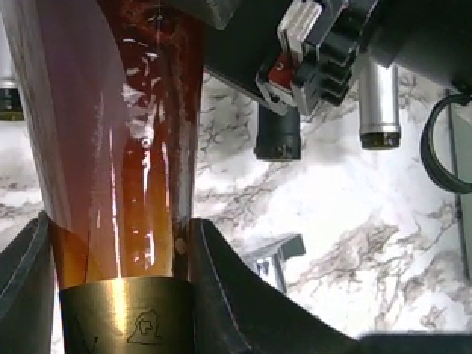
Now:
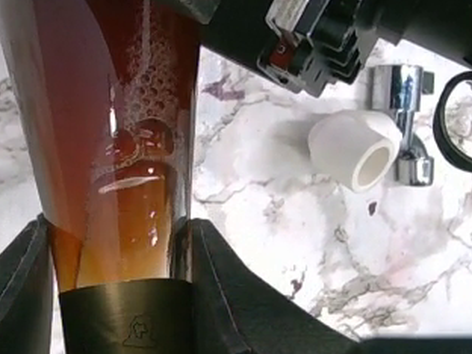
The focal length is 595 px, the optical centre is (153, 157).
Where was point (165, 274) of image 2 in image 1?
moved
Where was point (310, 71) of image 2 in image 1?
moved
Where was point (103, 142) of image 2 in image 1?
moved
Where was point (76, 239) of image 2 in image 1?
moved
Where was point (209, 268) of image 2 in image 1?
on the gripper
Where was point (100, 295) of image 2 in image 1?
moved
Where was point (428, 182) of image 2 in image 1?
hidden
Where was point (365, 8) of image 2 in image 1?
moved
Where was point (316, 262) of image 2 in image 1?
out of view
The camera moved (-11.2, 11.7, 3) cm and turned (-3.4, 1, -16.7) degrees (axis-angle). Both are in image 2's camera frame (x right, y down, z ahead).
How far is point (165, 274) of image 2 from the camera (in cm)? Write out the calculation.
Match in image 1: it moved, so can't triangulate
Depth ≈ 13.2 cm
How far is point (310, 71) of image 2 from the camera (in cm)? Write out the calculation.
Match in image 1: it moved, so can't triangulate
Depth ≈ 14.5 cm
